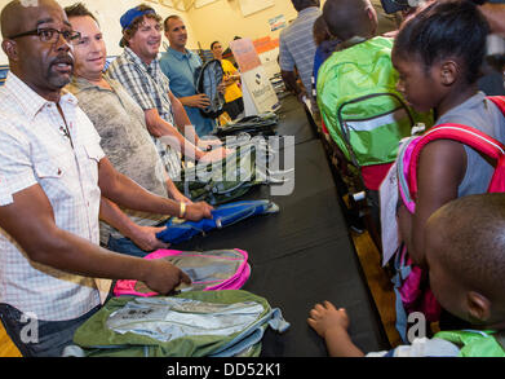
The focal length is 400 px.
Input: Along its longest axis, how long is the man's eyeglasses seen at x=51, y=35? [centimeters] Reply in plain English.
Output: Physically, the man's eyeglasses seen at x=51, y=35 is about 17.8 centimeters in length.
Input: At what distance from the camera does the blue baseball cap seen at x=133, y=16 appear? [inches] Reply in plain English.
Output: The blue baseball cap seen at x=133, y=16 has a depth from the camera of 76.2 inches.
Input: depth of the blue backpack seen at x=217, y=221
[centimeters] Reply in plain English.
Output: The blue backpack seen at x=217, y=221 lies at roughly 133.1 centimeters from the camera.
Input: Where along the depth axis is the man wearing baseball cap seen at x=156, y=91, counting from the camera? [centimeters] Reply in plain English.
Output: The range from the camera to the man wearing baseball cap seen at x=156, y=91 is 191.5 centimeters.
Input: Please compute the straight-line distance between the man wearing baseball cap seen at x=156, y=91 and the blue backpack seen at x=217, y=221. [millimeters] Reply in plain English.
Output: The vector from the man wearing baseball cap seen at x=156, y=91 to the blue backpack seen at x=217, y=221 has a length of 860 millimeters.
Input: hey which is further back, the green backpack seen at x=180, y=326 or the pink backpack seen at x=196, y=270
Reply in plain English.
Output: Of the green backpack seen at x=180, y=326 and the pink backpack seen at x=196, y=270, the more remote from the camera is the pink backpack.
